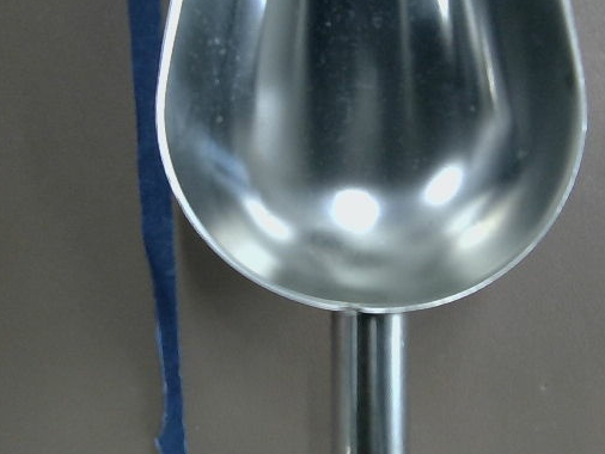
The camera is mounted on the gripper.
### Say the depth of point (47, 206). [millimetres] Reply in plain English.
The estimated depth of point (47, 206) from the camera is 174 mm.

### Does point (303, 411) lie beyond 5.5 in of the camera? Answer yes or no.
Yes.

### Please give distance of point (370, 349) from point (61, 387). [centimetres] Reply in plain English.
The distance from point (370, 349) to point (61, 387) is 12.1 cm.

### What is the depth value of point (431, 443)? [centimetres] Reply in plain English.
The estimated depth of point (431, 443) from the camera is 18.1 cm.

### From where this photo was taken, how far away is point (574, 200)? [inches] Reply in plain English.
From the viewpoint of this photo, point (574, 200) is 6.8 in away.

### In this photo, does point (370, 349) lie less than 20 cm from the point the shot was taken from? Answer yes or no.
Yes.

